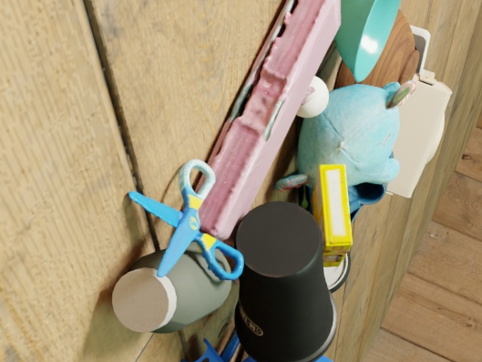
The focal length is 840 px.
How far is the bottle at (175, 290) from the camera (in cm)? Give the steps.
Endpoints: (113, 288), (231, 287)
Actual span ≈ 8.7 cm
Apparent span = √((231 - 113)² + (288 - 287)²) = 118 px
Depth = focal length · actual span / apparent span = 840 · 8.7 / 118 = 61.9 cm
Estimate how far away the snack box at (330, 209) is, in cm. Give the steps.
Endpoints: (326, 164), (337, 265)
Actual span ≈ 9.9 cm
Apparent span = √((337 - 326)² + (265 - 164)²) = 102 px
Depth = focal length · actual span / apparent span = 840 · 9.9 / 102 = 81.5 cm
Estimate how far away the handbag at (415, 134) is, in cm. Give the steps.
Endpoints: (431, 72), (403, 197)
Actual span ≈ 20.6 cm
Apparent span = √((431 - 403)² + (197 - 72)²) = 128 px
Depth = focal length · actual span / apparent span = 840 · 20.6 / 128 = 135.2 cm
